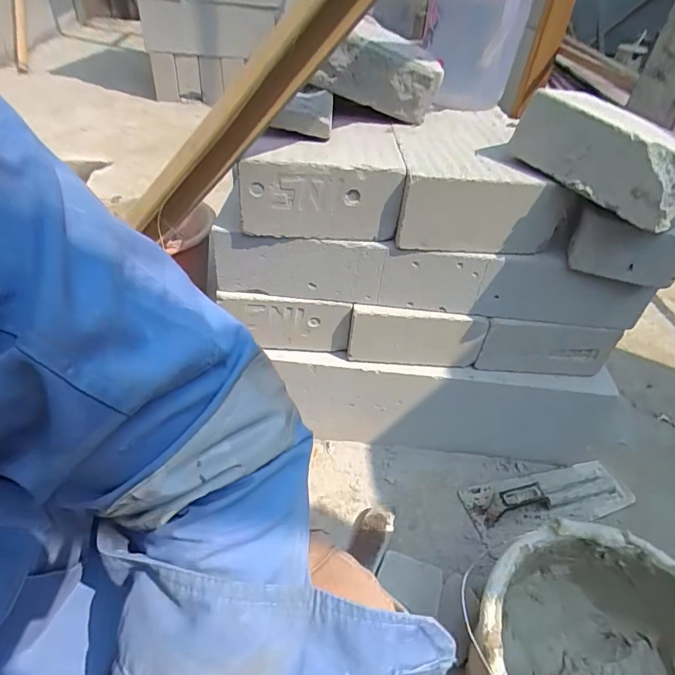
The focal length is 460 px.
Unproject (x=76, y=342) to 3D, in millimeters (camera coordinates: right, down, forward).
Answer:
(-88, 2, 157)

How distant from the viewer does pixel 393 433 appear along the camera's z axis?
0.833 meters

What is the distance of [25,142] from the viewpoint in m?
0.163

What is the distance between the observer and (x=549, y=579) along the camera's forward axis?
58.6cm

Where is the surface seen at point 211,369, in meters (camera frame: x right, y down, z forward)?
(-0.059, 0.015, 0.217)

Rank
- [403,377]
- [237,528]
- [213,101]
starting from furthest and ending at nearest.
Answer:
[213,101], [403,377], [237,528]

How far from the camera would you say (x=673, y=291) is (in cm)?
126.2

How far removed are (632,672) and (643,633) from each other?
0.155 ft

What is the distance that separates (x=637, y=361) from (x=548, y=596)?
65.4 centimetres

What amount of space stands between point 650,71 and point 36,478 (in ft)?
5.695

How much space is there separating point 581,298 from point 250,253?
450 millimetres

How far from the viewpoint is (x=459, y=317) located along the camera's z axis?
66.1cm

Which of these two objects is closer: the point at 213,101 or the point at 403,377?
the point at 403,377

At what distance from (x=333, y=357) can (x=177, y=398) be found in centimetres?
51.9

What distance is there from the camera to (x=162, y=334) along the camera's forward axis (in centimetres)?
19.8

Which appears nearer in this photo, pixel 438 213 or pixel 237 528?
pixel 237 528

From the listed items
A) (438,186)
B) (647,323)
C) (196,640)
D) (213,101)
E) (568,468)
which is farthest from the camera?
(213,101)

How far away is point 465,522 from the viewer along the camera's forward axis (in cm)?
74.9

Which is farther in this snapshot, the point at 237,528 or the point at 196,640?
the point at 237,528

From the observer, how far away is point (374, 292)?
64.4 cm

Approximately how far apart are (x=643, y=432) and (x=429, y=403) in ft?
1.504

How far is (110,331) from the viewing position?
0.569 ft

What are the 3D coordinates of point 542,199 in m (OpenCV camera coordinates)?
(0.242, -0.163, 0.548)
